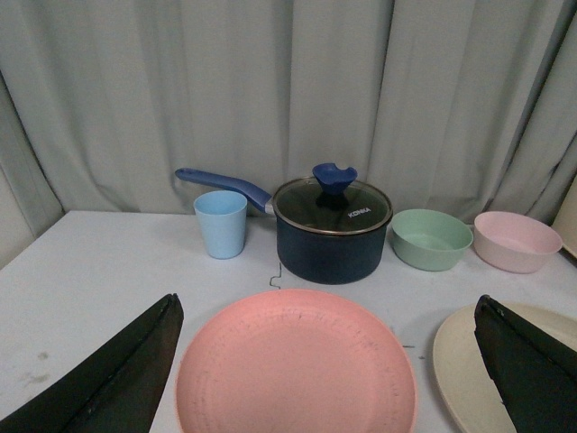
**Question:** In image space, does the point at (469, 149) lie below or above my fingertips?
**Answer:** Above.

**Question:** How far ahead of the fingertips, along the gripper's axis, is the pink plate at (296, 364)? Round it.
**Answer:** 18 cm.

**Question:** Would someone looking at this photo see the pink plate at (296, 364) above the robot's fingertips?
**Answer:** No.

